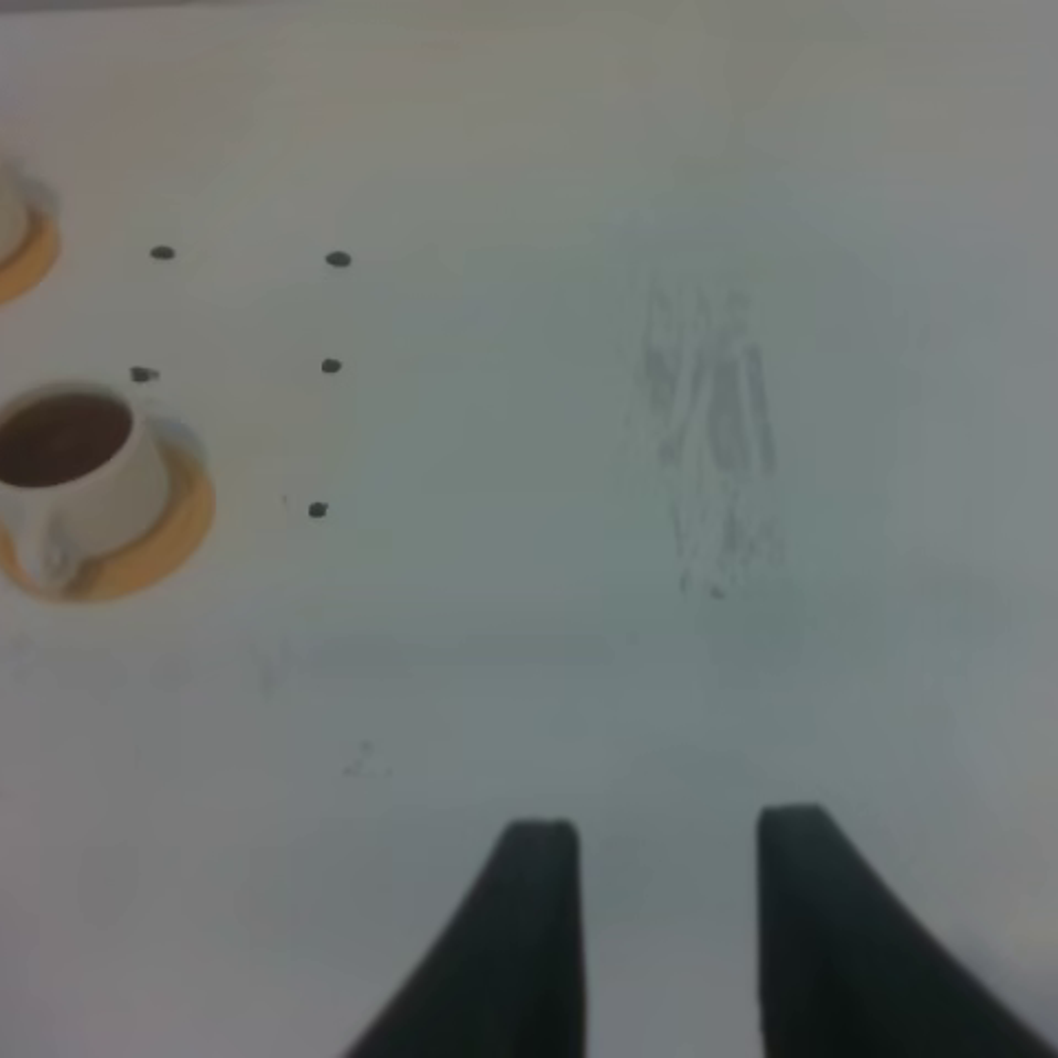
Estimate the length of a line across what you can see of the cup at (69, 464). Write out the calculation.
Real size ≈ 6.2 cm
Opposite edges: (32, 391), (112, 550)
Size in the image = √((112 − 32)² + (550 − 391)²) = 178 px
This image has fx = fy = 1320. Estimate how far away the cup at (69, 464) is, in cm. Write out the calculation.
Distance = focal length × real size / size in the image = 1320 × 6.2 / 178 = 46.0 cm
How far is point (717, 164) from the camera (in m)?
0.58
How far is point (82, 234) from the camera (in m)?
0.56
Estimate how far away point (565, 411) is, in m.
0.49
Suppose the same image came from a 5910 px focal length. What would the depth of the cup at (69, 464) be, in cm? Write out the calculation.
Distance = focal length × real size / size in the image = 5910 × 6.2 / 178 = 205.9 cm
